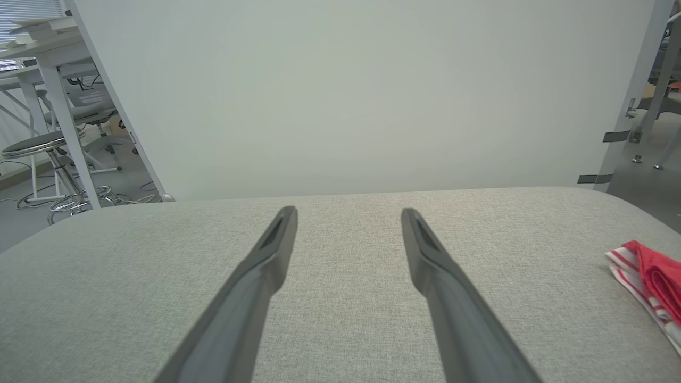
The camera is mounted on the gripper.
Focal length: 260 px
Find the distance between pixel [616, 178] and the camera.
around 538 millimeters
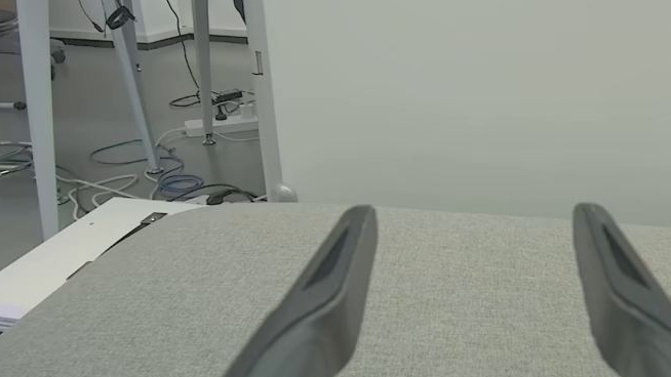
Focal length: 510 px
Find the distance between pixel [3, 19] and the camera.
around 1245 millimeters
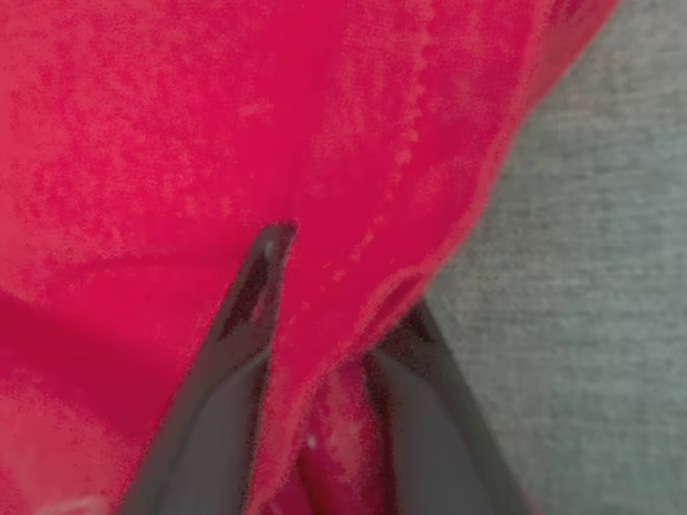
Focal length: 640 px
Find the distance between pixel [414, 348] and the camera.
around 79 millimeters
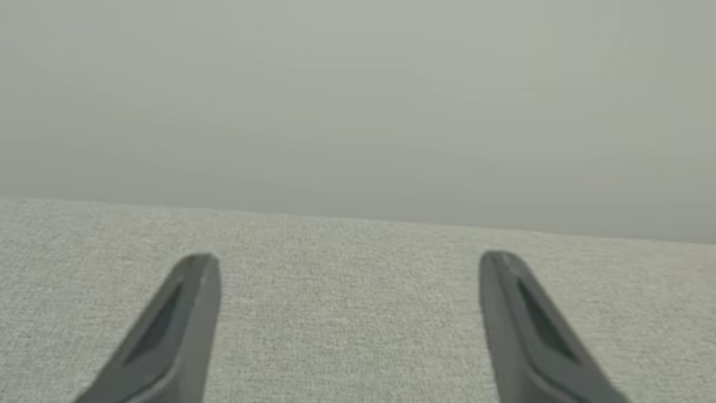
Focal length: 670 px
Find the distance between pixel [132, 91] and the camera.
around 661 millimeters
